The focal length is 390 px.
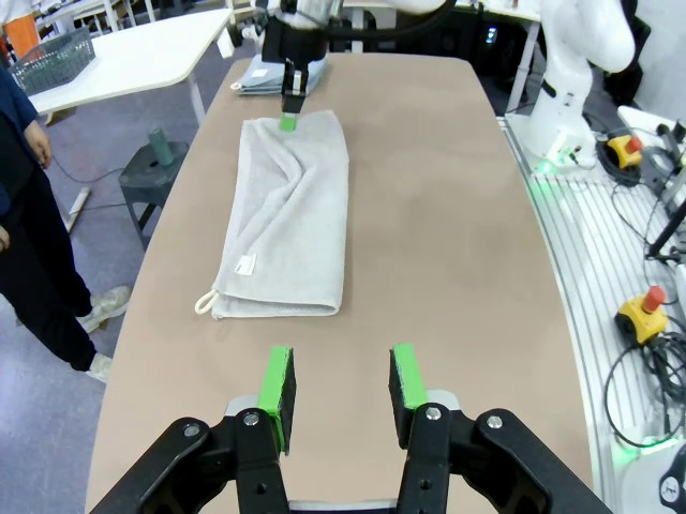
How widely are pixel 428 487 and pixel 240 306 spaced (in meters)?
0.433

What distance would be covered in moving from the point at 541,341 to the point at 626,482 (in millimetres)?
313

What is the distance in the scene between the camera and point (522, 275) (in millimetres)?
500

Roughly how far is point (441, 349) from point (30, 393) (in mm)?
1731

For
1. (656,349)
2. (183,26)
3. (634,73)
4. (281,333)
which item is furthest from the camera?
(634,73)

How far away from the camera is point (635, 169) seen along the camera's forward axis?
2.702ft

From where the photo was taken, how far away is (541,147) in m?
0.826

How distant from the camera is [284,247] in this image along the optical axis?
1.751 ft

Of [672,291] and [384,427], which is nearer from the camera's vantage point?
[384,427]

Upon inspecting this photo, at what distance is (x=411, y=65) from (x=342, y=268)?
605mm

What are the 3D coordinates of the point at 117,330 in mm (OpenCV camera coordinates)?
(-931, 277, 1412)

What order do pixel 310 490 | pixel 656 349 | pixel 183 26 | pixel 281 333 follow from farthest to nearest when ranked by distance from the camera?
pixel 183 26
pixel 656 349
pixel 281 333
pixel 310 490

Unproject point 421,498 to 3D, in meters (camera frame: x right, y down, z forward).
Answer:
(0.017, 0.051, 0.073)

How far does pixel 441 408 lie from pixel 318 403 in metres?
0.331

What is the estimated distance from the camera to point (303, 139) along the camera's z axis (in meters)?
0.656

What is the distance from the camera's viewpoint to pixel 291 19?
42.6cm

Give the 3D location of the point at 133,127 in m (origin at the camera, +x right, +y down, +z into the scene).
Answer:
(-1.388, -0.901, 2.226)

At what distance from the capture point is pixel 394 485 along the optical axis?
0.358 meters

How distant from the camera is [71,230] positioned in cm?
173.3

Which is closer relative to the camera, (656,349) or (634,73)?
(656,349)

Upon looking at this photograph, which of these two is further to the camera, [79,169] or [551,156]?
[79,169]

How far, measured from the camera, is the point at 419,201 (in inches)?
22.80

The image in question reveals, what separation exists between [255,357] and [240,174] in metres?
0.319
